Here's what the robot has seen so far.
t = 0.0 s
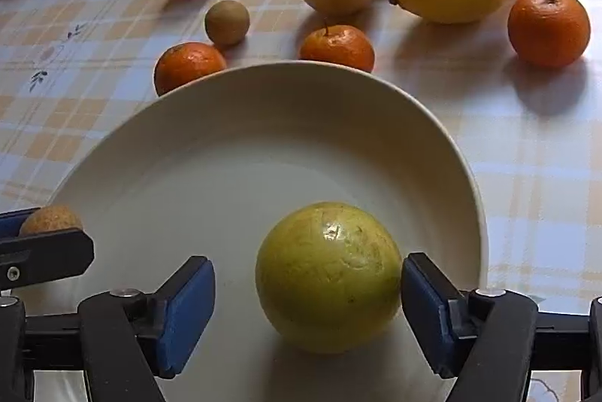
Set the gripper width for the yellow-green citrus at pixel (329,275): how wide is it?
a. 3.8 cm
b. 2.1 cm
a. 3.8 cm
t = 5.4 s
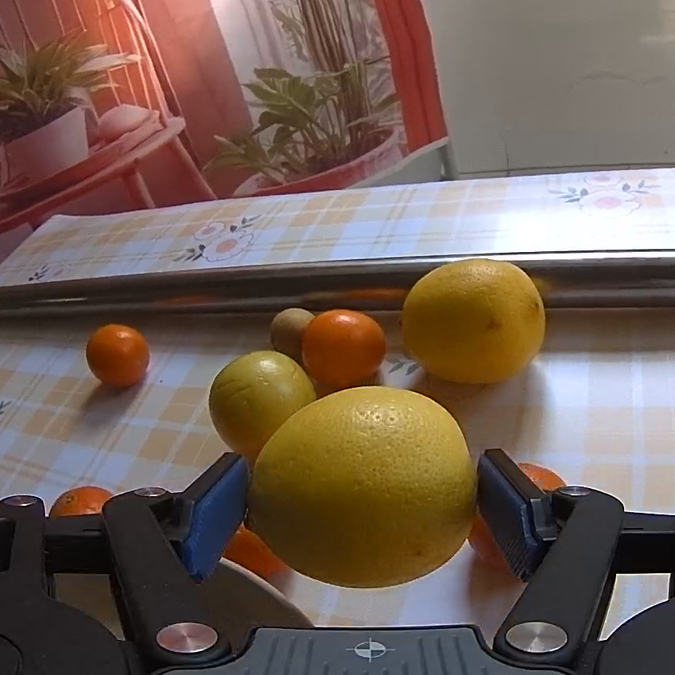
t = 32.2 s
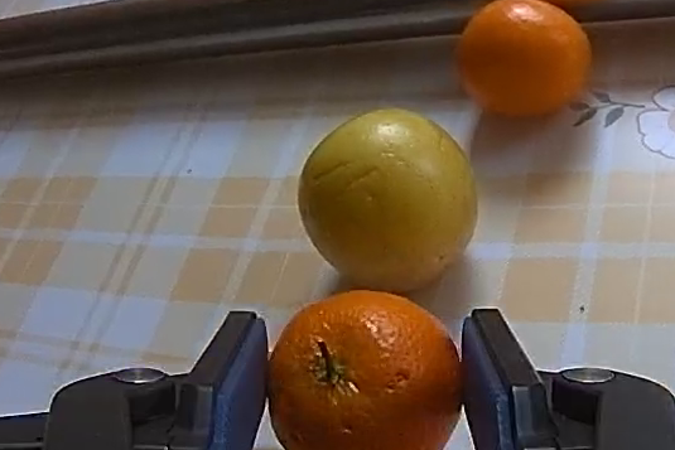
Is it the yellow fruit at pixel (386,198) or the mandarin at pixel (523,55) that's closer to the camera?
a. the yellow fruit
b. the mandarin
a. the yellow fruit
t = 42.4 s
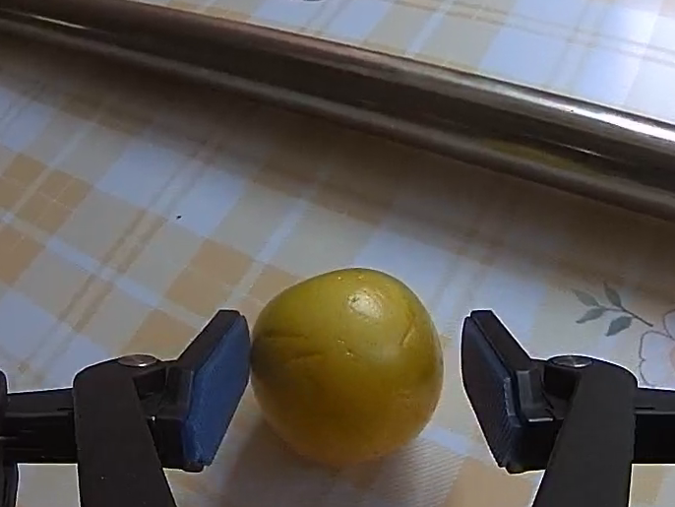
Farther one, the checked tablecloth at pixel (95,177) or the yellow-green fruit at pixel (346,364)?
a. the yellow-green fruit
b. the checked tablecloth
b. the checked tablecloth
